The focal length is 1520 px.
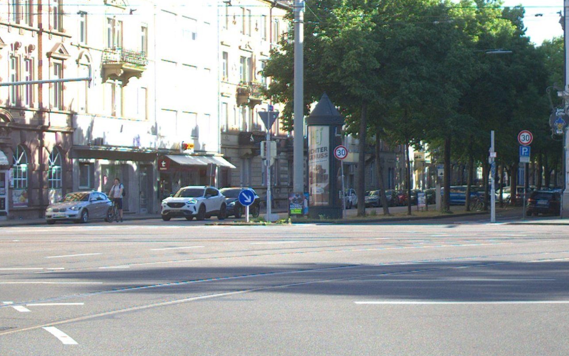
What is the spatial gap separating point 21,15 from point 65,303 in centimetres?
5527

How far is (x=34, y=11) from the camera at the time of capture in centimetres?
7197

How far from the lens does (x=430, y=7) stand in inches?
2773

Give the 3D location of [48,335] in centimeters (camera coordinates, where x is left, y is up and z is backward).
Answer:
(208, -138, -1338)

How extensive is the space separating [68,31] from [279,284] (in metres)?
56.9

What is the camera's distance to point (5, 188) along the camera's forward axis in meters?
69.9

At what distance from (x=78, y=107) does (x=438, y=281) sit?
2259 inches

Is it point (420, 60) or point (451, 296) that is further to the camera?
point (420, 60)

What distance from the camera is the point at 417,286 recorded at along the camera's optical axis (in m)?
19.3

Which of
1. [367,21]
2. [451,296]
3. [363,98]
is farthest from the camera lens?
[363,98]

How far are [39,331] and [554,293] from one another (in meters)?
7.25

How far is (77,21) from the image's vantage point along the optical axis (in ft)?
249

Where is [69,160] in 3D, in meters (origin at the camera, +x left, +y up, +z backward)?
(10.67, 0.87, -75.41)

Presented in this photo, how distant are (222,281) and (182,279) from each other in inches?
24.4

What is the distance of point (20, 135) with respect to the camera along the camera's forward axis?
6963 cm

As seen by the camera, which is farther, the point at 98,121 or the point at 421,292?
the point at 98,121

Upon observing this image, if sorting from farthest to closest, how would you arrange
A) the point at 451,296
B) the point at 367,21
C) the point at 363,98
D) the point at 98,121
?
the point at 98,121, the point at 363,98, the point at 367,21, the point at 451,296

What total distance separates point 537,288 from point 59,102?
56701 mm

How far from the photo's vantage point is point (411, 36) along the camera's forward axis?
223 ft

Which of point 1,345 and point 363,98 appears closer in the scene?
point 1,345

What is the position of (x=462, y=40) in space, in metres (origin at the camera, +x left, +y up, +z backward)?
(-8.12, 6.24, -69.11)

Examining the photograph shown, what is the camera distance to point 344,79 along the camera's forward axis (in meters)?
68.5

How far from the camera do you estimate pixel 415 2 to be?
68435 mm
